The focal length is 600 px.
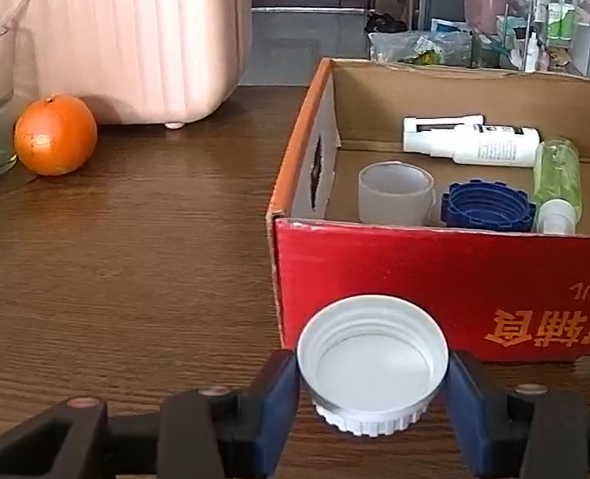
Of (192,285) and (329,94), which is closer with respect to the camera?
(192,285)

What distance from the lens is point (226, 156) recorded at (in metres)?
0.44

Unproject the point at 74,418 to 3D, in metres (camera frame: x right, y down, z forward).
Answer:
(-0.037, 0.029, 0.092)

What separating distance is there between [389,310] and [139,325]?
0.542 ft

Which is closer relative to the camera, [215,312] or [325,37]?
[215,312]

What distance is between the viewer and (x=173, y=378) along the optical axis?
255mm

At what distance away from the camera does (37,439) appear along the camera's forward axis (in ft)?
0.29

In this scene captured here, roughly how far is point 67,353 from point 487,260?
0.19 meters

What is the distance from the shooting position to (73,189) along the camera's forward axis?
1.340ft

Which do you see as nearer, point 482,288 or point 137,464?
point 137,464

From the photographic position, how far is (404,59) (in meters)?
2.55

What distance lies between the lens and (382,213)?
0.34m

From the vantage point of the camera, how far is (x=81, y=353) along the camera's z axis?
269 mm

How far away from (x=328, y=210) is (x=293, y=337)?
133 mm

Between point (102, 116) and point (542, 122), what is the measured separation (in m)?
0.35

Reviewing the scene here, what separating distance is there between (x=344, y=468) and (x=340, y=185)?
0.729 feet

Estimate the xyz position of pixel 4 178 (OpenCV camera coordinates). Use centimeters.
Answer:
(-22.7, -4.5, 42.6)

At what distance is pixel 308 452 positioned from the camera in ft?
0.72

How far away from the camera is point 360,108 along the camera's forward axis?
0.43 metres

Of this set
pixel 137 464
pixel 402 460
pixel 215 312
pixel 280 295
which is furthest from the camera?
pixel 215 312

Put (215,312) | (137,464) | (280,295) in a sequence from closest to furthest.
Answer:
(137,464) → (280,295) → (215,312)

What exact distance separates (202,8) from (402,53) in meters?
2.34

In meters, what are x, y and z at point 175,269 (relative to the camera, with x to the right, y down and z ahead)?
(-0.065, 0.016, 0.323)
